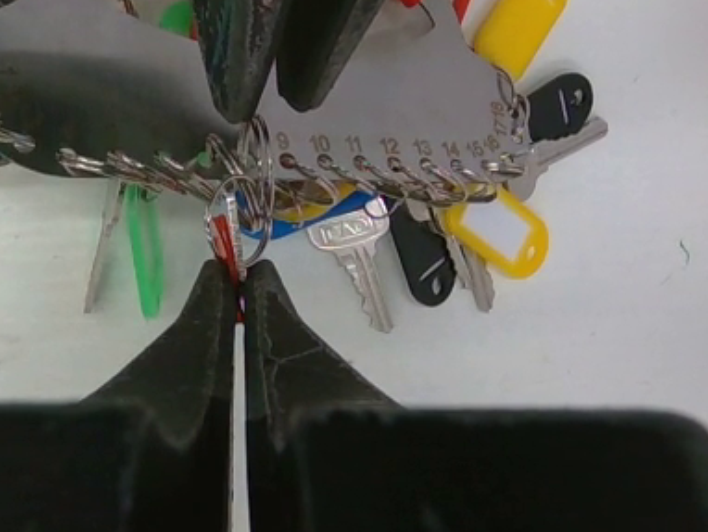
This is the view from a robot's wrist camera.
Would you need to subtract from the yellow tag at (x=531, y=6)'s x-coordinate to reach the centre's x?
(A) no
(B) yes
(B) yes
Swiping the yellow tag at (x=531, y=6) toward the gripper: right or left, from the camera's view?
(A) left
(B) right
(A) left
